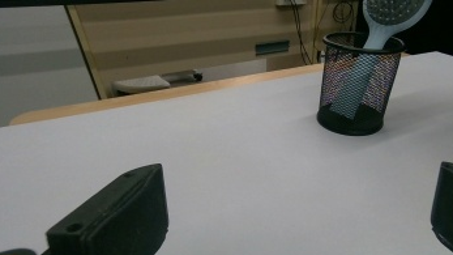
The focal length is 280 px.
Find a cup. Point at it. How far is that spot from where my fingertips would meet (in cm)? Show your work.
Where the fingertips would meet: pixel (293, 175), depth: about 11.4 cm
Cup: pixel (359, 71), depth: about 29.4 cm
Ahead = object depth - fingertip depth = 29.4 - 11.4 = 18.0 cm
Right of the fingertips: about 8.4 cm
Down from the fingertips: about -9.6 cm
Straight-line distance = sqrt(ahead^2 + right^2 + down^2) = sqrt(18.0^2 + 8.4^2 + (-9.6)^2) = 22.1 cm
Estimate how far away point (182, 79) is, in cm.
204.9
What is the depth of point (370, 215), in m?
0.228
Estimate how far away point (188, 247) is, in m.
0.202
